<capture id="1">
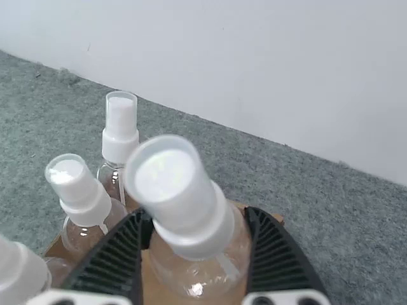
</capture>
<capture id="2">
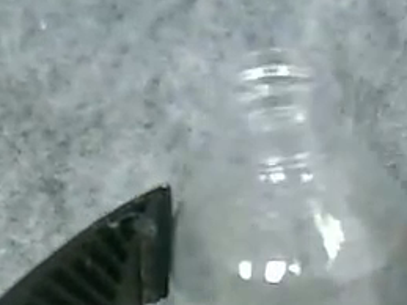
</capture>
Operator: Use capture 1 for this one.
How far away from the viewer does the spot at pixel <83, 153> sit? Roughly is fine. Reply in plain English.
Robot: From where the picture was taken, the spot at pixel <83, 153> is about 329 millimetres away.
